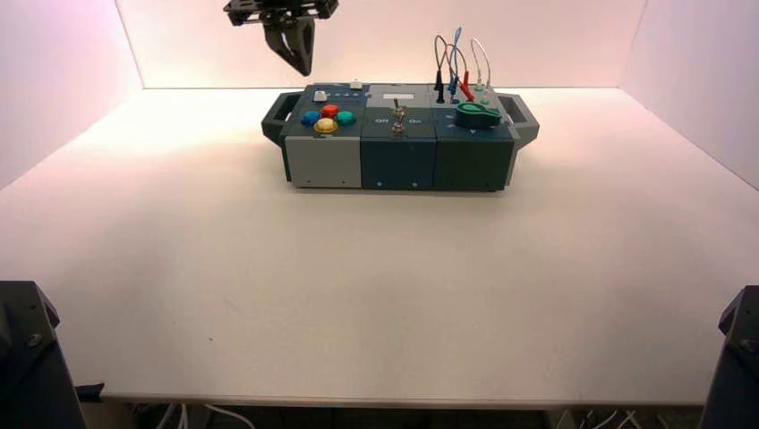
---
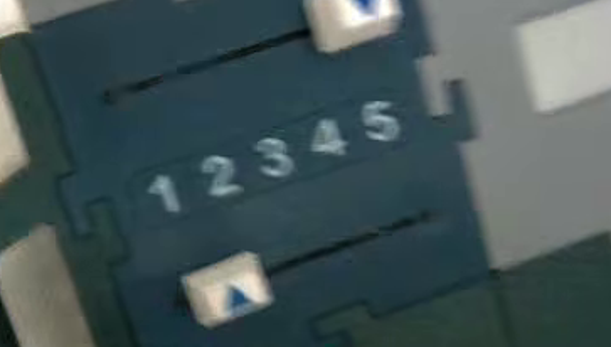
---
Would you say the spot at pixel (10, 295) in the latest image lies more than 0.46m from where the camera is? Nope.
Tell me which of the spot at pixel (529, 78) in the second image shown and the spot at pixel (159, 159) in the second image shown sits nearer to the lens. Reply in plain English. The spot at pixel (159, 159) in the second image shown is closer.
